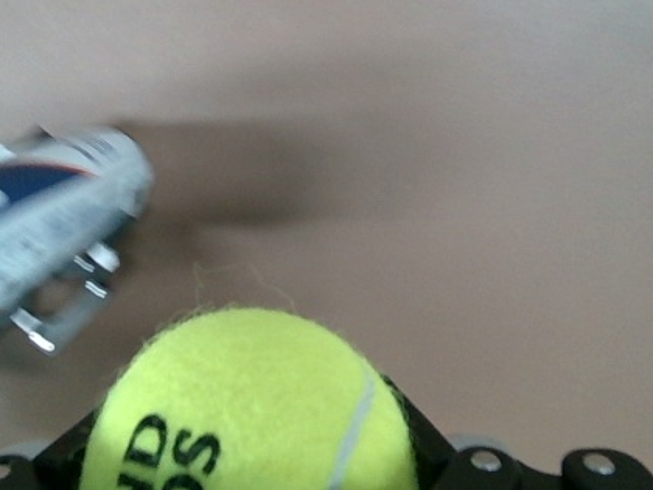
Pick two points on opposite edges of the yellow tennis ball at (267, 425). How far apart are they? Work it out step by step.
True size ≈ 5.7 cm
Opposite edges: (95, 425), (405, 425)
Apparent size = 405 - 95 = 310 px
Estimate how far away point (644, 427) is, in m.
0.437
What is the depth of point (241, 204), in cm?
45.8
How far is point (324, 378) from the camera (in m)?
0.111
